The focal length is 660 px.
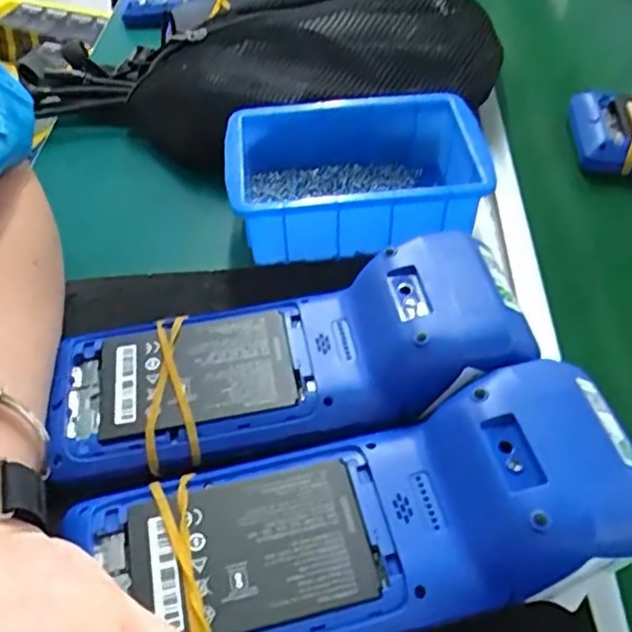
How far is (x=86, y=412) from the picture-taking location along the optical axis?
0.305m

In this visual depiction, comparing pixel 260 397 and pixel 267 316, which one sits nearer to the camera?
pixel 260 397

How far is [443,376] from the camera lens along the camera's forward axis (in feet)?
0.922

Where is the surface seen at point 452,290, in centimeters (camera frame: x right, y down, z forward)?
(6.1, -1.1, 29.5)

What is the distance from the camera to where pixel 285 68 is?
42.7 cm

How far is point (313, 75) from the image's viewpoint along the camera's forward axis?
42.7cm

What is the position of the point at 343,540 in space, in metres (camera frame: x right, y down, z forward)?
(0.011, 0.087, 0.254)

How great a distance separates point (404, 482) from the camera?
0.870 ft

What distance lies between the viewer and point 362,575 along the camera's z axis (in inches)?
9.66

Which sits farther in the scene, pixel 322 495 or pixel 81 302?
pixel 81 302

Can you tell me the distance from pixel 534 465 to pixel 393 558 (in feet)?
0.208

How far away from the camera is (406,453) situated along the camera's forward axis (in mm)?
273

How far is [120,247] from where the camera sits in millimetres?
461

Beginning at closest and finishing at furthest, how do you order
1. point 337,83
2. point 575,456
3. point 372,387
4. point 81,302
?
1. point 575,456
2. point 372,387
3. point 81,302
4. point 337,83

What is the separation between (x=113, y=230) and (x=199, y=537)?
274 millimetres

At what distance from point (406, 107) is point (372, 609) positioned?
0.960ft

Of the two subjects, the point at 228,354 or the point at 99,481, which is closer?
the point at 99,481

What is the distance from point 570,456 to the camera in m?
0.240

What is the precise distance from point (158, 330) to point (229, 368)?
4.5 centimetres

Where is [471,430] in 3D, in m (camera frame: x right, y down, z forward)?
(0.061, 0.045, 0.257)

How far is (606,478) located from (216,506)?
0.149m

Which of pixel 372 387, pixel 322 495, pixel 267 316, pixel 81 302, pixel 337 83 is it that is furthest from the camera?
pixel 337 83

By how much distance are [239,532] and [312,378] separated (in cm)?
7.8
